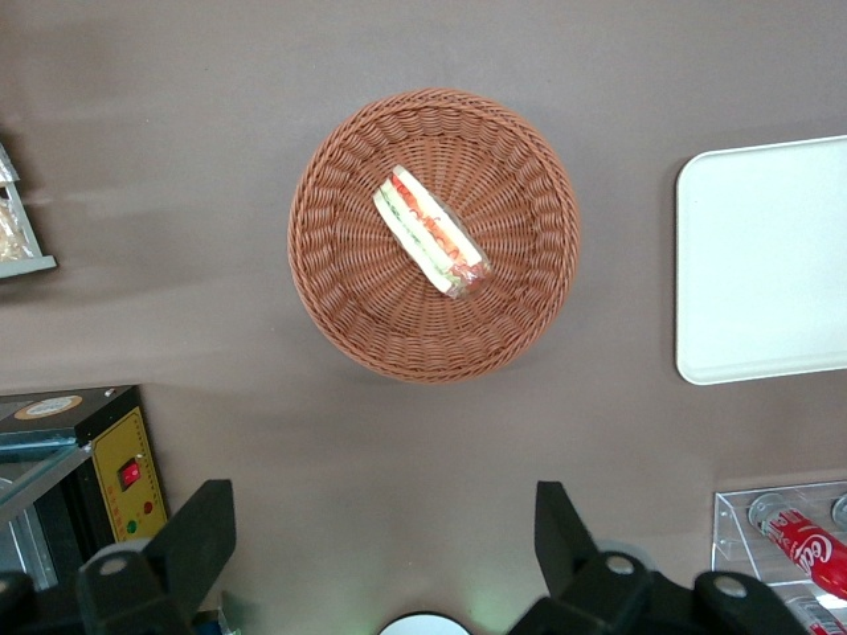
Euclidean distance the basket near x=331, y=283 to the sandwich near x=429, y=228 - 14.3 centimetres
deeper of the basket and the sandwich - The basket
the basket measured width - 29.1 centimetres
